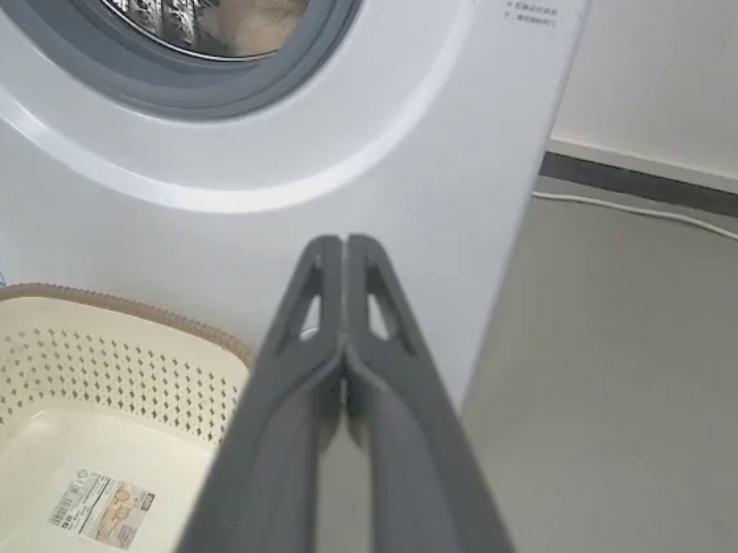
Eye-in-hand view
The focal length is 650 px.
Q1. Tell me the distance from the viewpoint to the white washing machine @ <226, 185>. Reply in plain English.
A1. The estimated depth of the white washing machine @ <226, 185> from the camera is 0.54 m.

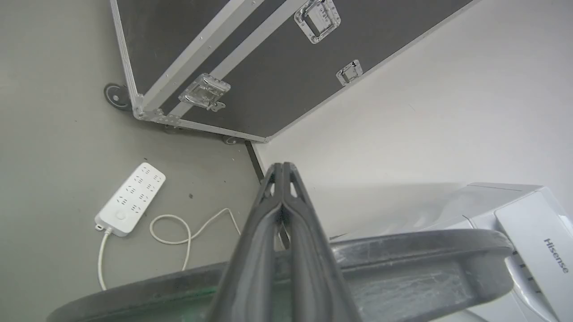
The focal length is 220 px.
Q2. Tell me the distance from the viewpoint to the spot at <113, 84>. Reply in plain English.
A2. The estimated depth of the spot at <113, 84> from the camera is 0.84 m.

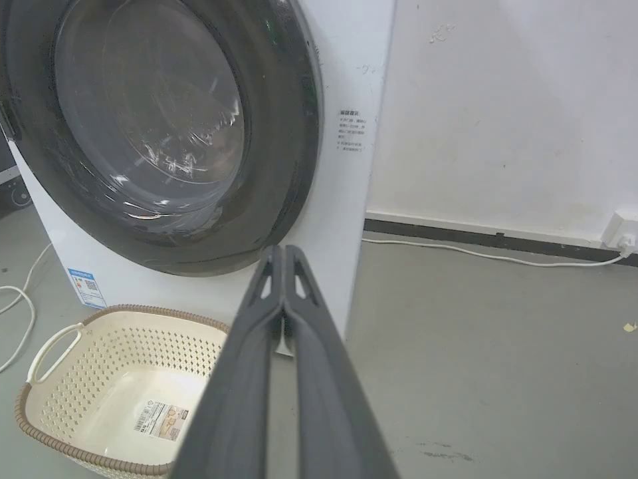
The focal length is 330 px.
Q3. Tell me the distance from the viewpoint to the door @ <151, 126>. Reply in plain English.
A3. The estimated depth of the door @ <151, 126> from the camera is 0.47 m.

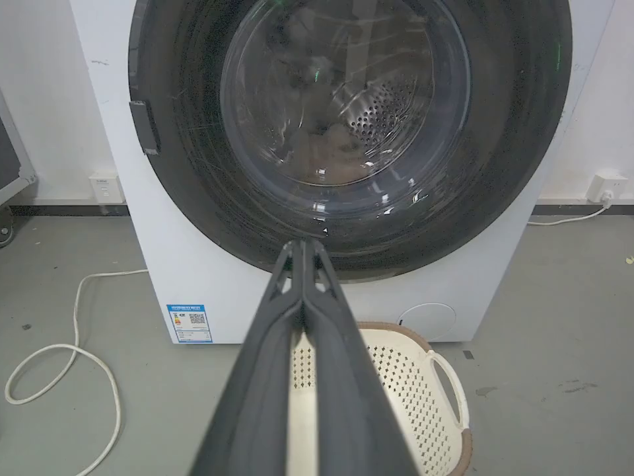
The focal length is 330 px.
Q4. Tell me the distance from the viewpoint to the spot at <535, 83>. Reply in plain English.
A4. The estimated depth of the spot at <535, 83> from the camera is 0.35 m.

